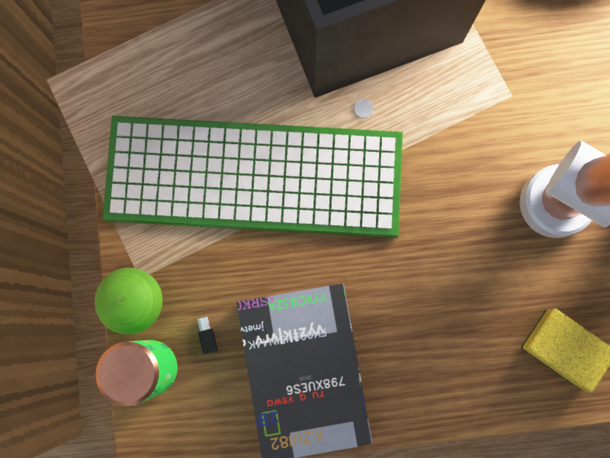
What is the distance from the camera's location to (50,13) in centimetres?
166.1

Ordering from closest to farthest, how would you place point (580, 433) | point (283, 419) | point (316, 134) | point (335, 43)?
point (335, 43), point (283, 419), point (316, 134), point (580, 433)

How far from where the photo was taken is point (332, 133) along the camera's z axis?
94.0 cm

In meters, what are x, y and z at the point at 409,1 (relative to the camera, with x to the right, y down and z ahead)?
(0.103, -0.225, 0.759)

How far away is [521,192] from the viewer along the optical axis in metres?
0.94

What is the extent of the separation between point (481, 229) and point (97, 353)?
3.079ft

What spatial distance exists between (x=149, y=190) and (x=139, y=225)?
1.82 inches

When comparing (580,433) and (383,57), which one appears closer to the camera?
(383,57)

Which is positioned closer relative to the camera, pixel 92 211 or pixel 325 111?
pixel 325 111

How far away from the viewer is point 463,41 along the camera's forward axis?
964mm

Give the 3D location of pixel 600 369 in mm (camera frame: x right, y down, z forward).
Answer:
(339, 161, 882)

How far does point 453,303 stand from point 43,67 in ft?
3.44

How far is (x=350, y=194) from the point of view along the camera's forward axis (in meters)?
0.93

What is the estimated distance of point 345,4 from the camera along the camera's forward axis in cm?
97.3

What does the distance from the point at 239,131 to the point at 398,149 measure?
0.641ft

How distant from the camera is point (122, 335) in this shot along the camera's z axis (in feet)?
3.03

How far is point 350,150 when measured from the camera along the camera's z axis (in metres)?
0.93
